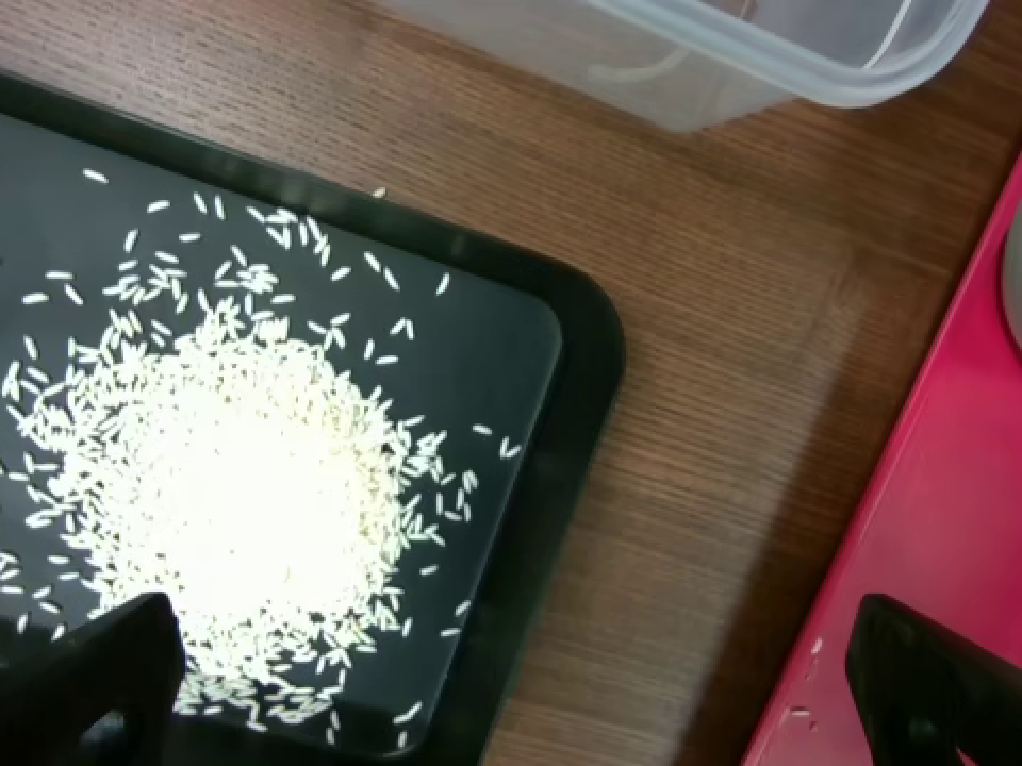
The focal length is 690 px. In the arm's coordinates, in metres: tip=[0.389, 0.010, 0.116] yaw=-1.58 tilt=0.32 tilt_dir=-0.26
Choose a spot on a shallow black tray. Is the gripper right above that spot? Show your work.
Shallow black tray: pixel (565, 347)
Spot straight below the gripper: (485, 435)
Gap right in the picture ≈ 0.025 m
Gap up in the picture ≈ 0.028 m
Picture right, in the arm's axes = (cos(yaw), sin(yaw)) = (cos(-1.58), sin(-1.58)) = (-0.009, -1.000)
Picture up, in the arm's axes = (-sin(yaw), cos(yaw)) = (1.000, -0.009)
Move = gap right × picture right + gap up × picture up = 0.025 × (-0.009, -1.000) + 0.028 × (1.000, -0.009) = (0.028, -0.025) m
Target = tip + move = (0.389, 0.010) + (0.028, -0.025) = (0.417, -0.015) m
Length of the move = √(0.028² + (-0.025)²) = 0.038 m
Lined up (within 0.02 m)? 0.038 ≥ 0.02, so no
